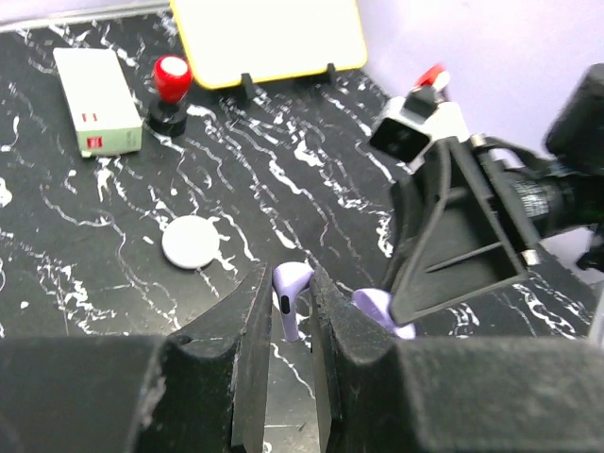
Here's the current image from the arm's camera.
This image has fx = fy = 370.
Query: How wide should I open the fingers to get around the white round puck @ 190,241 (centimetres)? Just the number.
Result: 4.9
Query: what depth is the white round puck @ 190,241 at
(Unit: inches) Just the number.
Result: 12.9
